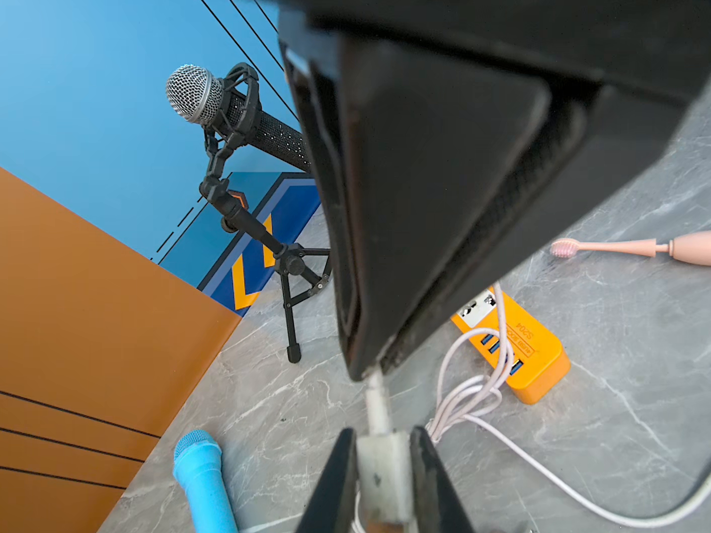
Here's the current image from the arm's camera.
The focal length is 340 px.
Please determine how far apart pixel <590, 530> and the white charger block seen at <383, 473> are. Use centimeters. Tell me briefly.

approx 21.0 cm

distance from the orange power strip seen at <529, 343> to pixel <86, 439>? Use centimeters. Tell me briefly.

57.9 cm

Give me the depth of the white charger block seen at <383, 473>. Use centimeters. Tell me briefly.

About 8.2 cm from the camera.

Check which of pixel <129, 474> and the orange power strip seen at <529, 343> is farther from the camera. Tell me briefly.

Pixel <129, 474>.

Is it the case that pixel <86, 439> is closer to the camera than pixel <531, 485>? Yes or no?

no

